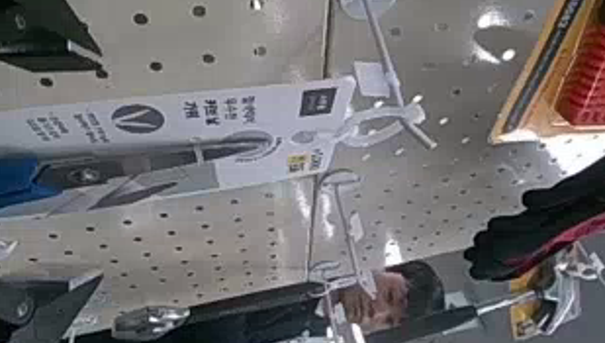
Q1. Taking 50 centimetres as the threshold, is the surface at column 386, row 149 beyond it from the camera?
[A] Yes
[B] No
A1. B

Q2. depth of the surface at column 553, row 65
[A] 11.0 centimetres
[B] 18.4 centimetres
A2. B

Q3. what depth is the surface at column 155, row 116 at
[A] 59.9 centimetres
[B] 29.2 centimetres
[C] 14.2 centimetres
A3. C

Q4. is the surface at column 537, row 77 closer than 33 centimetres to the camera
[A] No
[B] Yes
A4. B

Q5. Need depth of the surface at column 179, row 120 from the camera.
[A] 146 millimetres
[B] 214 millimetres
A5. A

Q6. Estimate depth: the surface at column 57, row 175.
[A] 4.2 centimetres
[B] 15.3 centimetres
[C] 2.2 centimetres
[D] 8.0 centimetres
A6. B

